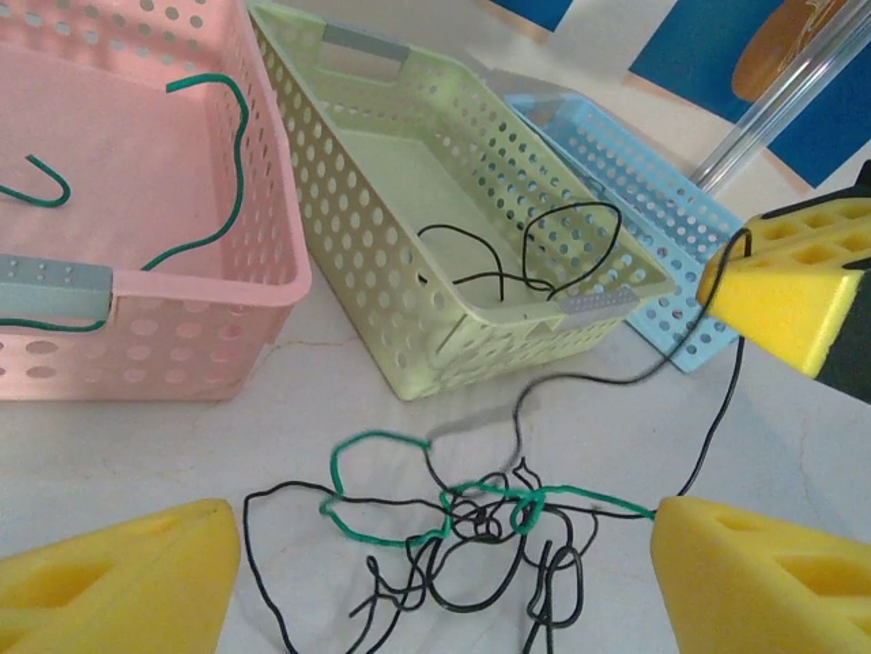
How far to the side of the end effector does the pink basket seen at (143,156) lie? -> Left 180 millimeters
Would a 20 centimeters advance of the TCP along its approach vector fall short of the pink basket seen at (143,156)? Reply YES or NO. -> YES
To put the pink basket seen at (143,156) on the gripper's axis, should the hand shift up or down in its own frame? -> Up
